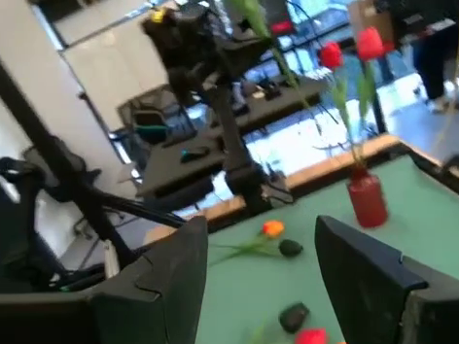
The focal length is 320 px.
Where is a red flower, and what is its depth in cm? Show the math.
Position in the image: (331, 53)
Edge pixels: (325, 44), (336, 67)
Apparent span = √((336 - 325)² + (67 - 44)²) = 25 px
Real span ≈ 4.3 cm
Depth = focal length × real span / apparent span = 320 × 4.3 / 25 = 55.0 cm
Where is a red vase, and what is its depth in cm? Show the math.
Position in the image: (365, 192)
Edge pixels: (360, 168), (374, 226)
Apparent span = √((374 - 360)² + (226 - 168)²) = 60 px
Real span ≈ 11.4 cm
Depth = focal length × real span / apparent span = 320 × 11.4 / 60 = 60.8 cm
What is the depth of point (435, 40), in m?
2.23
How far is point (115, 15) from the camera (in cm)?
322.3
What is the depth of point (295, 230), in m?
0.67
